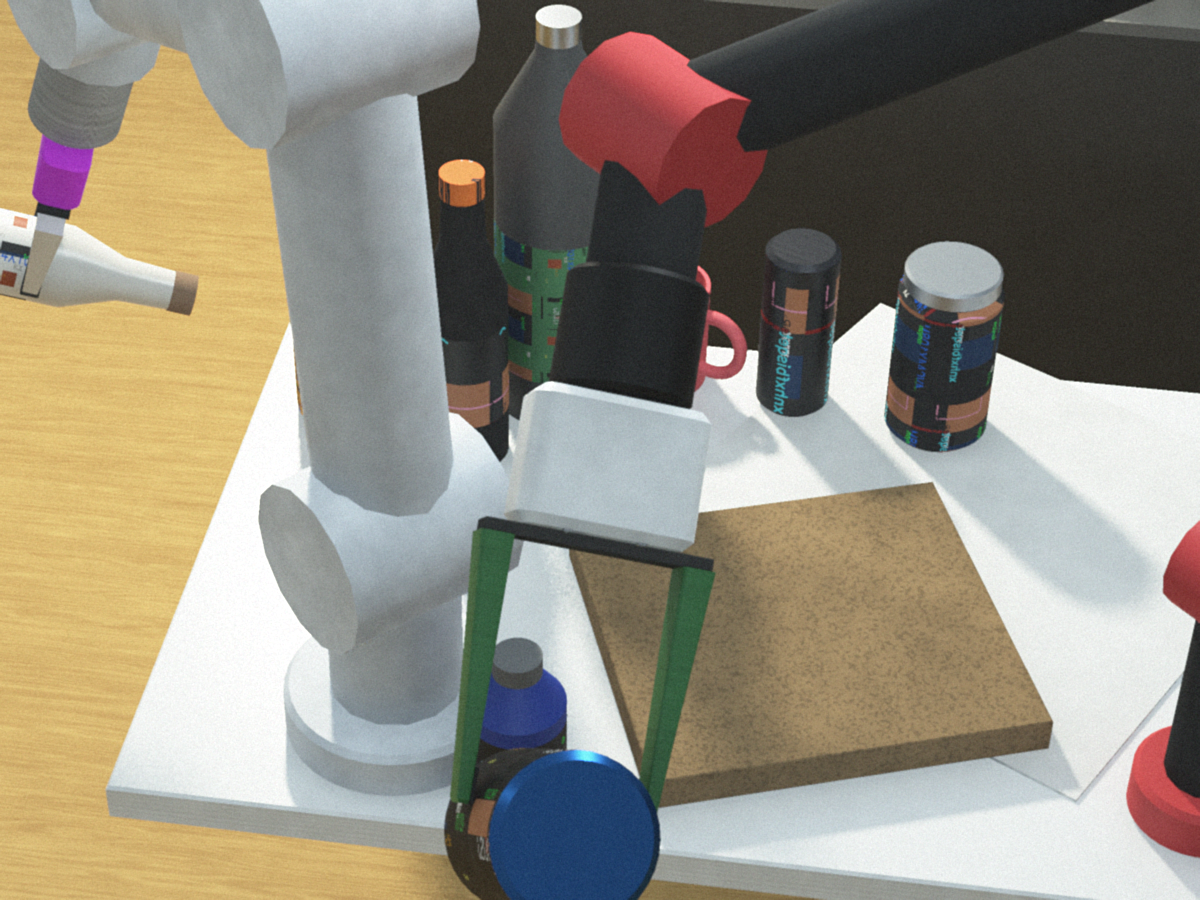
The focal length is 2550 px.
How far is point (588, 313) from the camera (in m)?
1.12
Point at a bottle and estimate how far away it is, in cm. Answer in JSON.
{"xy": [472, 307], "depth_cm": 170.9}
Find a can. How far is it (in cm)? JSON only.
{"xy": [797, 322], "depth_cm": 179.0}
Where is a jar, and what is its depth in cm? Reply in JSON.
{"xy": [944, 346], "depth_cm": 175.4}
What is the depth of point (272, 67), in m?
1.27
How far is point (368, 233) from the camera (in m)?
1.35
